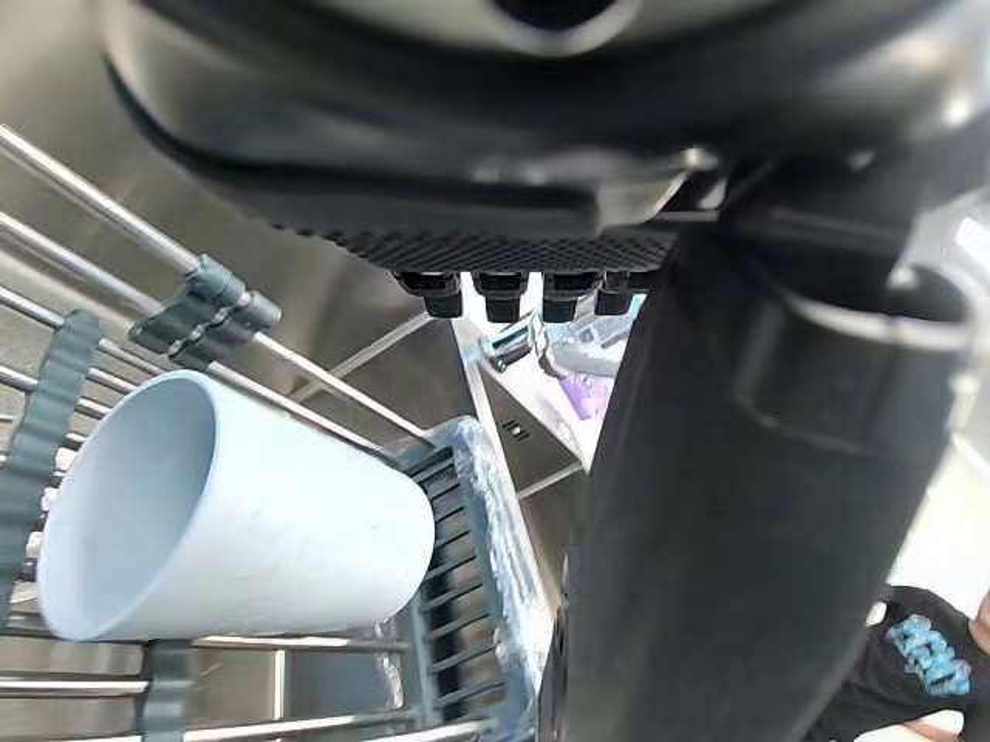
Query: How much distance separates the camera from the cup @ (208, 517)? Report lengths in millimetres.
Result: The cup @ (208, 517) sits about 129 mm away.
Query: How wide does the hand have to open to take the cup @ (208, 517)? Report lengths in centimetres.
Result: Something like 8 cm.
